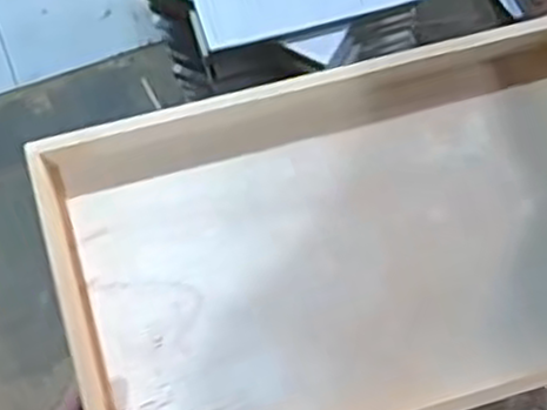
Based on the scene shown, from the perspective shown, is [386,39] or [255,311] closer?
[255,311]

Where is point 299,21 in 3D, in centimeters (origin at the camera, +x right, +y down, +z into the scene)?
(3.5, -24.2, 114.2)

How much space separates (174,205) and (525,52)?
27.3 centimetres

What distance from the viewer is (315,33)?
1.139 meters

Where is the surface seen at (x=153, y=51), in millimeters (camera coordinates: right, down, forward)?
(-224, -289, 1633)

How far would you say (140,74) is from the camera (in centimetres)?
162.2

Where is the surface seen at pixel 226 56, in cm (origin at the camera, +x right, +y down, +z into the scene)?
(-6.3, -20.2, 118.5)

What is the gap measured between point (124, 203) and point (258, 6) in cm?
63.8

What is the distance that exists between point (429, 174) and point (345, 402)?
169 millimetres

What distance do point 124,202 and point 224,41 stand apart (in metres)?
0.585

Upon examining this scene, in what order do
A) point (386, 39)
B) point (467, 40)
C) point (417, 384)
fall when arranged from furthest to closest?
point (386, 39) → point (467, 40) → point (417, 384)

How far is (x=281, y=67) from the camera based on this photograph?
3.799 feet

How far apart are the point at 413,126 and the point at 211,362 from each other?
21.6 cm

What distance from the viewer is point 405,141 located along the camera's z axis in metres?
0.603

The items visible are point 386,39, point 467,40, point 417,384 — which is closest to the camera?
point 417,384

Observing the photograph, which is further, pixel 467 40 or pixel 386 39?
pixel 386 39

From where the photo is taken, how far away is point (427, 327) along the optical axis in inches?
22.49

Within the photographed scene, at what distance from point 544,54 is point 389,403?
275 millimetres

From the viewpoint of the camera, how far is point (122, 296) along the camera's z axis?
567 millimetres

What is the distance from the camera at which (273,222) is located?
586 millimetres

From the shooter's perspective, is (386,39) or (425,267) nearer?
(425,267)

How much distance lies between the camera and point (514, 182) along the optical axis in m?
0.598

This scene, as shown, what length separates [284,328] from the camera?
1.866ft
